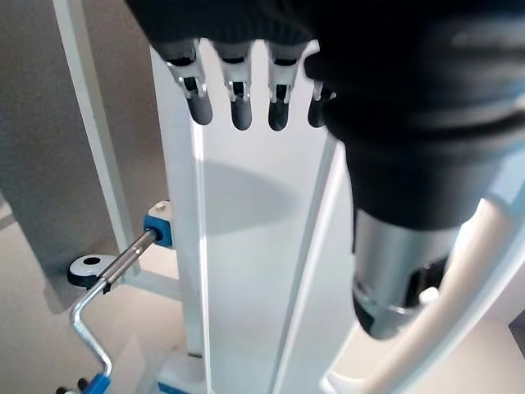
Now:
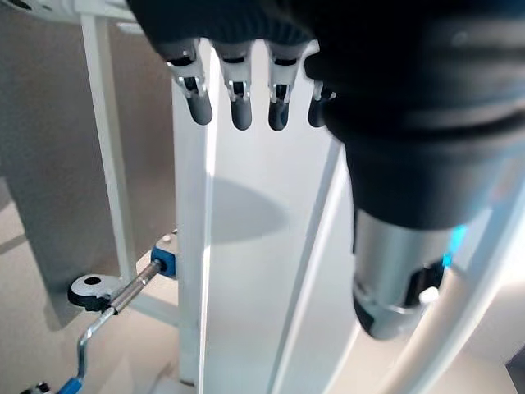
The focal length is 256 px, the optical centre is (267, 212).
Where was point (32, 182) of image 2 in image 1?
[14, 159]
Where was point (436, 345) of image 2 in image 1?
[458, 303]
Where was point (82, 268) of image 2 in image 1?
[80, 248]
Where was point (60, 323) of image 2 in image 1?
[62, 305]
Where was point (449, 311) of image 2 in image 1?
[473, 265]
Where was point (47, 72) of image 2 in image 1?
[17, 35]
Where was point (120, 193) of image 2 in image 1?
[108, 165]
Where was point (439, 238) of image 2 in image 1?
on the gripper
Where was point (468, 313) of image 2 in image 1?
[496, 265]
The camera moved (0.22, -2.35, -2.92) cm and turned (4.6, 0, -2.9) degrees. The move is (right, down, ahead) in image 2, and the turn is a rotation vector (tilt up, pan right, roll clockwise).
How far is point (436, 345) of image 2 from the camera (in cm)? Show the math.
In image 1: (458, 303)
Lens distortion: small
With the camera's turn undone = (458, 303) rotated by (-4.6, 0, 2.9) degrees = (459, 337)
Parallax in x = 459 - 436 = 23 px
Pixels from centre = 459 - 267 = 192 px
Depth = (focal length · move right - pixels from centre · move ahead) / parallax = (256 · 0.22 - 192 · (-2.92)) / 23 = (56.32 - (-560.64)) / 23 = 616.96 / 23 = 26.8 cm
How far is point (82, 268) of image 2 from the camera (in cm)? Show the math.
In image 1: (80, 248)
Lens distortion: small
With the camera's turn undone = (80, 248) rotated by (-4.6, 0, 2.9) degrees = (75, 260)
Parallax in y = 260 - 268 = -8 px, too small to triangulate
Estimated depth ≈ 63.8 cm
